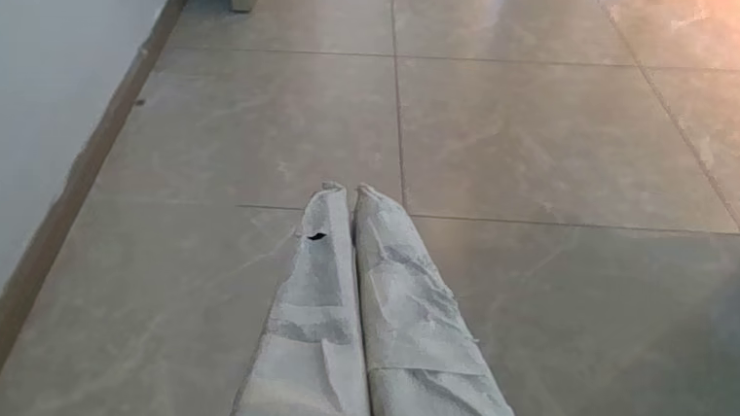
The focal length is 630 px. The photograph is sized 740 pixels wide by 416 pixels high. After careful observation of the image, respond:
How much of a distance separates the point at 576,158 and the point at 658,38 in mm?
669

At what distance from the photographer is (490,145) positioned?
1.388 metres

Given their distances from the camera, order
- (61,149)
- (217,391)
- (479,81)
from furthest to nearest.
(479,81) > (61,149) > (217,391)

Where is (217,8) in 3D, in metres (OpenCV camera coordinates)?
(-0.443, -0.577, 1.811)

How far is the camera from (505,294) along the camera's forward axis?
106.3 cm

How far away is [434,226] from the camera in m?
1.171

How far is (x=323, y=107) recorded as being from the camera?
1455mm

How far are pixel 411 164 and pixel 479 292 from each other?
13.83 inches

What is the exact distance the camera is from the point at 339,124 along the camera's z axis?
140.4cm

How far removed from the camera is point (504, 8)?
192.9 centimetres

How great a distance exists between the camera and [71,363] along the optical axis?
34.31 inches

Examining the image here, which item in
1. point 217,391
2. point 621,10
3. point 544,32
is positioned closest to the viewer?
point 217,391

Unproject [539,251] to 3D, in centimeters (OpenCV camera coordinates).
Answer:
(29.3, 7.8, 115.3)

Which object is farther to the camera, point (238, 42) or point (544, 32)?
point (544, 32)

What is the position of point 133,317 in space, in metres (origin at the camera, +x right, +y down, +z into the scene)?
(-0.370, 0.171, 0.946)

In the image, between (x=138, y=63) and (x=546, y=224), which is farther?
(x=138, y=63)

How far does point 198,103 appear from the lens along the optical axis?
1429 mm

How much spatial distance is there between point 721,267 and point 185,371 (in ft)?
3.008

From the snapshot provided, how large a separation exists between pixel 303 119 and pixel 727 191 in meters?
0.863

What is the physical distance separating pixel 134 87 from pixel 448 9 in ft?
3.120

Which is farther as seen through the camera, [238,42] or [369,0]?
[369,0]

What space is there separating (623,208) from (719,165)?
0.279 metres

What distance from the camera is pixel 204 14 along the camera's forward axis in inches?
70.22
